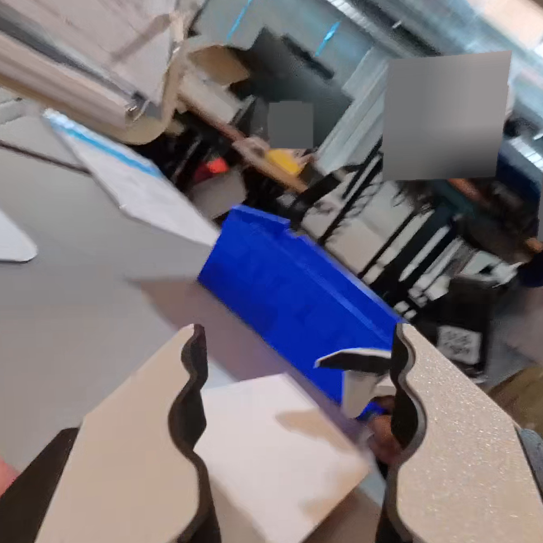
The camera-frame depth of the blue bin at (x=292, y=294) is 53.0cm.
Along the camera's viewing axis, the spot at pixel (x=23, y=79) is 27.9cm out.
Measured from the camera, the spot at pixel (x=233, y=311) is 56.6cm away.
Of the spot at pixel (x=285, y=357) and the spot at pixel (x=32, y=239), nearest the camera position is the spot at pixel (x=32, y=239).
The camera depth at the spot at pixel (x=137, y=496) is 7.1cm.
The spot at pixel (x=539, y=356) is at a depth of 190.0cm.
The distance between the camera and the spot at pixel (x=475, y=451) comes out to 7.8cm.
